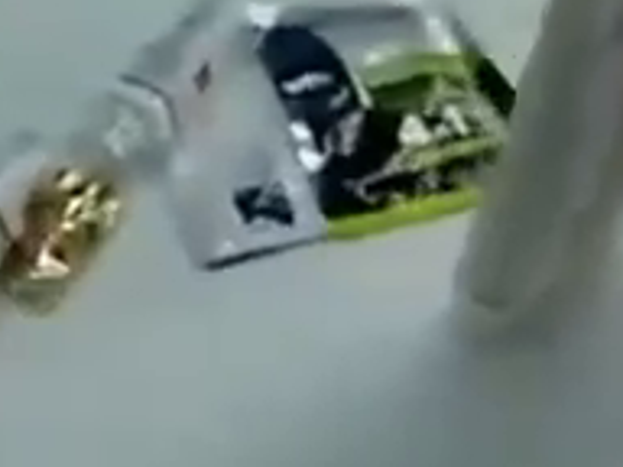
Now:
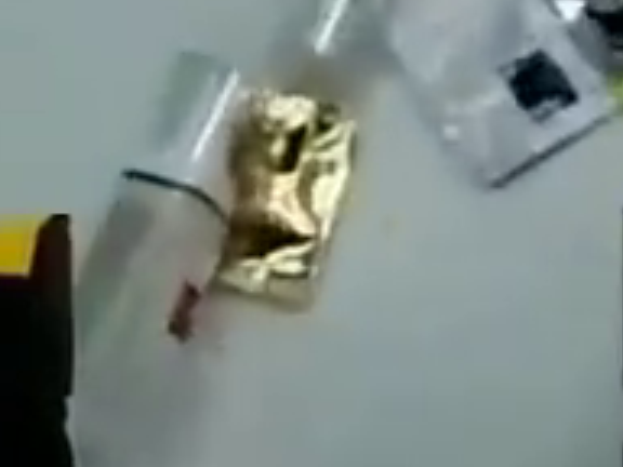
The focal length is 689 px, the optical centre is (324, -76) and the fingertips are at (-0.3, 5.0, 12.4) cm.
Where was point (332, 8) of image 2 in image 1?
[123, 123]
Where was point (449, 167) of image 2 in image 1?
[179, 247]
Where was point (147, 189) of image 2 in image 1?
out of view
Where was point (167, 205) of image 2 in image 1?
out of view
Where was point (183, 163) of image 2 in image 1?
out of view
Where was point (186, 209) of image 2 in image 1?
out of view
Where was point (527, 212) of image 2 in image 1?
[226, 289]
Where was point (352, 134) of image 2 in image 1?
[117, 209]
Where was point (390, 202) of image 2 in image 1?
[130, 260]
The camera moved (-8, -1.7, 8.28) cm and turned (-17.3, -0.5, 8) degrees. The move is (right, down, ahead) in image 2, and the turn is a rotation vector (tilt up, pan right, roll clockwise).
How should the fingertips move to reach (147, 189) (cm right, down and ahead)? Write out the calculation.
In image 1: out of view, so can't triangulate
Estimated depth ≈ 16.3 cm
Right of the camera ≈ -4.5 cm
Down from the camera ≈ 6.8 cm
From the fingertips = (right, down, depth) - fingertips = (-4.5, 6.8, 16.3) - (-0.3, 5.0, 12.4) = (-4.2, 1.8, 3.9) cm
Between the fingers? no
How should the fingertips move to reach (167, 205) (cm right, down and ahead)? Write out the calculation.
In image 1: out of view, so can't triangulate
Estimated depth ≈ 16.1 cm
Right of the camera ≈ -4.0 cm
Down from the camera ≈ 7.1 cm
From the fingertips = (right, down, depth) - fingertips = (-4.0, 7.1, 16.1) - (-0.3, 5.0, 12.4) = (-3.7, 2.1, 3.7) cm
Between the fingers? no
